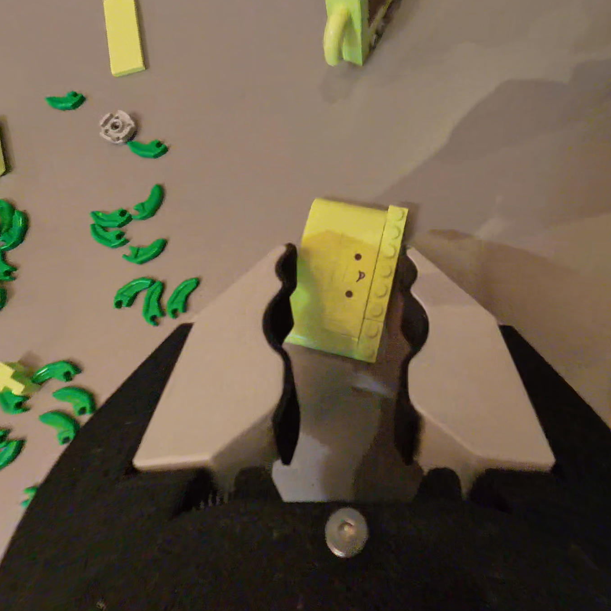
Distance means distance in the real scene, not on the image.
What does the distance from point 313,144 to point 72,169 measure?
119mm

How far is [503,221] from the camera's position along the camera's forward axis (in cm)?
14.5

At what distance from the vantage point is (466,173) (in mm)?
151

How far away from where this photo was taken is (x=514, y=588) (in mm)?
44

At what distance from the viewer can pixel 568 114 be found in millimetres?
145

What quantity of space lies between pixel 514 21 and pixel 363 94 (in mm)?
83

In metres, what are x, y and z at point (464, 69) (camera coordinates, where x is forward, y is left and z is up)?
(0.159, -0.077, 0.115)

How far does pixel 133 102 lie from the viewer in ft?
0.623

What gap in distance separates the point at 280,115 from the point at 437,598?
0.603ft

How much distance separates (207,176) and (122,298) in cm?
6.7

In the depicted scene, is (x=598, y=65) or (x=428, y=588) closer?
(x=428, y=588)

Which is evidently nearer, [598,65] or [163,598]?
[163,598]

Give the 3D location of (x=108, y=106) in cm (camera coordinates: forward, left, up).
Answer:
(19.3, 9.7, 10.2)

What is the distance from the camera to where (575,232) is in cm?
13.8

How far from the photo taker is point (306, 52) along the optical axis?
17.6 centimetres

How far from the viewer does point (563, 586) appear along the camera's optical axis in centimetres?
4.4

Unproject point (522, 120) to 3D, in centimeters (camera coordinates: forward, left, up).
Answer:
(14.9, -10.0, 8.6)

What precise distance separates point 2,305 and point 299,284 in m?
0.136

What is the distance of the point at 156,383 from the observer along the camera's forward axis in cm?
8.3

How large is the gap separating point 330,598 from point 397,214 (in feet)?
0.417
